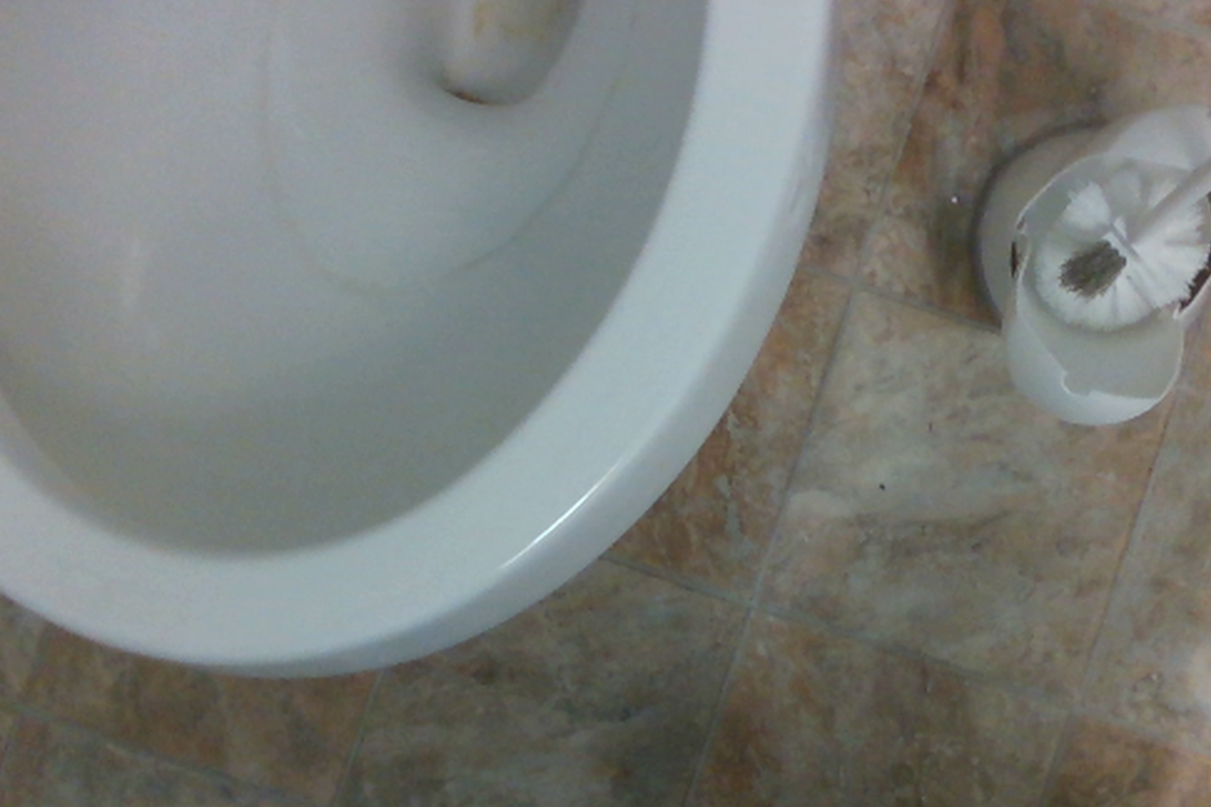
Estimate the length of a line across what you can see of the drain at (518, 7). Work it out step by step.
True size ≈ 7.1 cm
Endpoints: (437, 7), (576, 7)
Size in pixels = 576 − 437 = 139 px
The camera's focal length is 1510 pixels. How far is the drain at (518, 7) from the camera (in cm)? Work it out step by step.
Distance = focal length × true size / size in pixels = 1510 × 7.1 / 139 = 77.1 cm
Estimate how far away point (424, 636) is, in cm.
51.3
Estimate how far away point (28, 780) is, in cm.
89.1
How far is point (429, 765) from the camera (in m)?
0.881
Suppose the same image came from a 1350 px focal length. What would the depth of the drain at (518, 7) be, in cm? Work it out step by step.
Distance = focal length × true size / size in pixels = 1350 × 7.1 / 139 = 69.0 cm
